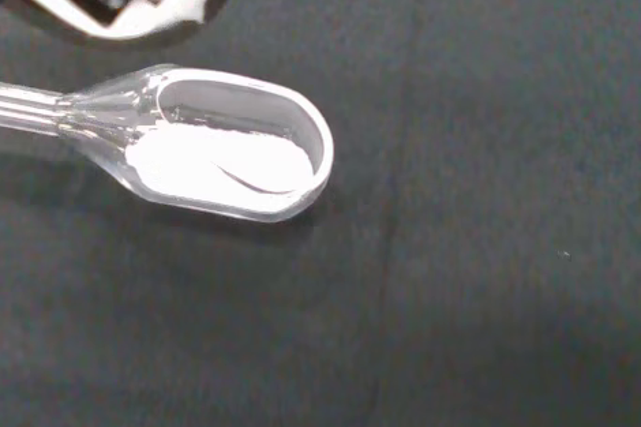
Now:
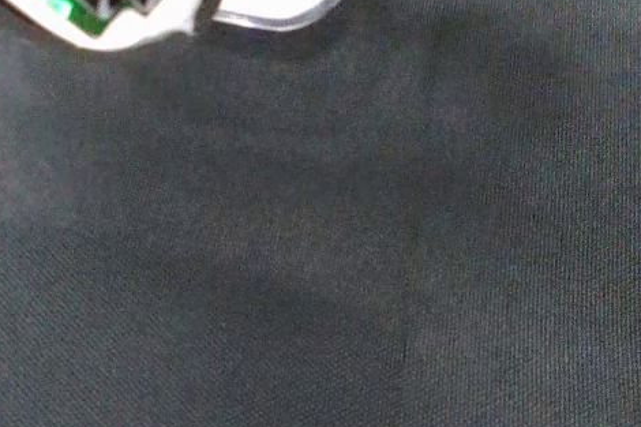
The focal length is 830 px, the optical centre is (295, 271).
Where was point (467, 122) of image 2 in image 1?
[412, 294]
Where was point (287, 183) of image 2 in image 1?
[277, 345]
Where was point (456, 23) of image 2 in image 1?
[404, 213]
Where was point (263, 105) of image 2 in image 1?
[259, 281]
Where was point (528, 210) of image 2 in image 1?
[456, 367]
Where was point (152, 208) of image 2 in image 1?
[176, 366]
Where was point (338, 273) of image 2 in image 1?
[316, 418]
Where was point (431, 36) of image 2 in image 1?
[386, 223]
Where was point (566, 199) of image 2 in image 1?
[485, 358]
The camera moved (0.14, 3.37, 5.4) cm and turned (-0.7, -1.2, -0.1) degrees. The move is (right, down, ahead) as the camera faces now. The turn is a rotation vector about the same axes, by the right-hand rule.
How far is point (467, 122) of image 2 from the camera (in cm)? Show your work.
Same point in image 1: (412, 294)
Lens distortion: small
With the camera's turn undone = (412, 294) rotated by (0.7, 1.2, 0.1) degrees = (430, 284)
Shift in y = 284 - 122 = 162 px
Pixels from centre = 284 - 271 = 13 px
Depth = (focal length * move down - pixels from centre * move ahead) / shift = (830 * 3.37 - 13 * 5.4) / 162 = (2797.1 - 70.2) / 162 = 2726.9 / 162 = 16.8 cm
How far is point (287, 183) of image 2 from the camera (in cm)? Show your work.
Same point in image 1: (277, 345)
Lens distortion: small
With the camera's turn undone = (277, 345) rotated by (0.7, 1.2, 0.1) degrees = (294, 335)
Shift in y = 335 - 183 = 152 px
Pixels from centre = 335 - 271 = 64 px
Depth = (focal length * move down - pixels from centre * move ahead) / shift = (830 * 3.37 - 64 * 5.4) / 152 = (2797.1 - 345.6) / 152 = 2451.5 / 152 = 16.1 cm
